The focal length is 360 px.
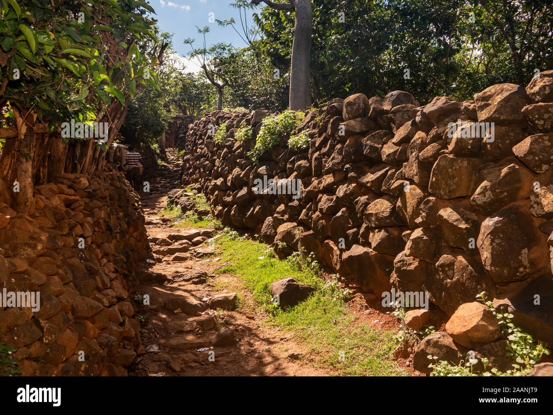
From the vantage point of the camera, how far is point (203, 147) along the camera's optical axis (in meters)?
14.7

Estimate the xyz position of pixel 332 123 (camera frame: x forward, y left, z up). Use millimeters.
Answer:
(6330, -997, 1496)

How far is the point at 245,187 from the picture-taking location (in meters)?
9.16

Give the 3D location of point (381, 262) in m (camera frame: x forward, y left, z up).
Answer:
(4.89, -1.44, -0.76)

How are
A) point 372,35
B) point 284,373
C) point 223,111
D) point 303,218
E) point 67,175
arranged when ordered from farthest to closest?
point 223,111, point 372,35, point 303,218, point 67,175, point 284,373

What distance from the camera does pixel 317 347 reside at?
14.4 feet

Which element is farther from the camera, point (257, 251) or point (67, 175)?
point (257, 251)

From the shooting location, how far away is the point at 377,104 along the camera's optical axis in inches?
224

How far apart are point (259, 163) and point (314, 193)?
8.25 ft

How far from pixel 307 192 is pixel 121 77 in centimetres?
392

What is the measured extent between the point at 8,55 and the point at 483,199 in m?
4.44

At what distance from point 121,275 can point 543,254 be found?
17.8 feet

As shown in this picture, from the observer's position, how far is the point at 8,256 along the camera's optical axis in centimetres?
313

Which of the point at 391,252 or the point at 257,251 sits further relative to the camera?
the point at 257,251

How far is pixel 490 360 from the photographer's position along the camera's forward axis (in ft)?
10.2

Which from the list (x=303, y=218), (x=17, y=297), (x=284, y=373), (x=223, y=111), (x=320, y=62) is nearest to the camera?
(x=17, y=297)

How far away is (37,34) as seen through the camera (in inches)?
96.5

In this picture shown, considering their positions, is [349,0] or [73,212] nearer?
[73,212]

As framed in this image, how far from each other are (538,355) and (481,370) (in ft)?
1.53

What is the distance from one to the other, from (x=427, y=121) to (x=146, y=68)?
132 inches

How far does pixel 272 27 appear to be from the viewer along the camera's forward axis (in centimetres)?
1235

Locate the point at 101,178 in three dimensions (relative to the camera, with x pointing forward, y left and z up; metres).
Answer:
(6.19, 3.04, 0.51)
